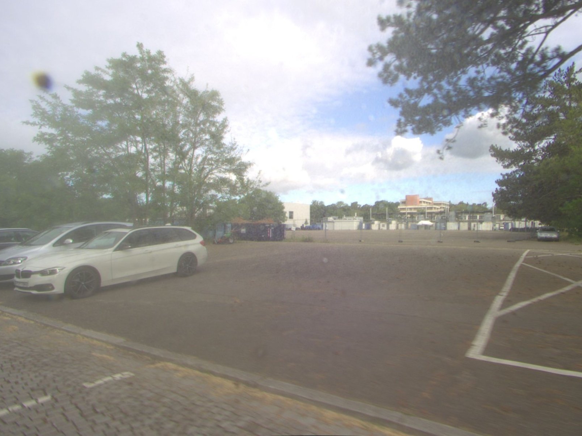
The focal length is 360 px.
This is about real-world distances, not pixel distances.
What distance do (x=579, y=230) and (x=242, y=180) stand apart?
32.0 m

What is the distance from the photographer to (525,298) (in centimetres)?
652

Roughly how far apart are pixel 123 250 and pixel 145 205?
1256 centimetres

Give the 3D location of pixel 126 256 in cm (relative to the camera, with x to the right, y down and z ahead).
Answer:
(-393, 89, 878)

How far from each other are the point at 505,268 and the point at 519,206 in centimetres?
3331

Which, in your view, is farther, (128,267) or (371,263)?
(371,263)

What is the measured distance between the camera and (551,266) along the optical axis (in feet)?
34.8

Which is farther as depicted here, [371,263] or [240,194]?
[240,194]

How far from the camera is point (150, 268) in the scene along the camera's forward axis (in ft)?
30.6

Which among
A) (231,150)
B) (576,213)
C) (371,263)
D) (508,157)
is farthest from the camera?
(508,157)

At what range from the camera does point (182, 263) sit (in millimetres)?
10097

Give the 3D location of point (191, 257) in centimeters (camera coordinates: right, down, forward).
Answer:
(-282, 110, 1042)

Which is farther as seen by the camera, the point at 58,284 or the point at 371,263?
the point at 371,263

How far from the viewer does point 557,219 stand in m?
43.3

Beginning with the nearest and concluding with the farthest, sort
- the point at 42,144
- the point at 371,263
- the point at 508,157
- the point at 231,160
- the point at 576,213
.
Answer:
the point at 371,263 → the point at 42,144 → the point at 231,160 → the point at 576,213 → the point at 508,157

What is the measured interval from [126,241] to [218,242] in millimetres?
15225

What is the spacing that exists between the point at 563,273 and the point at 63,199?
21727 mm

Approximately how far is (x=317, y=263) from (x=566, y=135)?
108 feet

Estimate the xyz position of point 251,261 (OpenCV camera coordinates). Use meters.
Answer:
(-1.43, 1.54, 13.21)

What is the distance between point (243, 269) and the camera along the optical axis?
11135mm

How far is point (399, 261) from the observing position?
12.2m

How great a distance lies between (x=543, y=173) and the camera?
32.4 metres

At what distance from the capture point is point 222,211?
24.1 metres
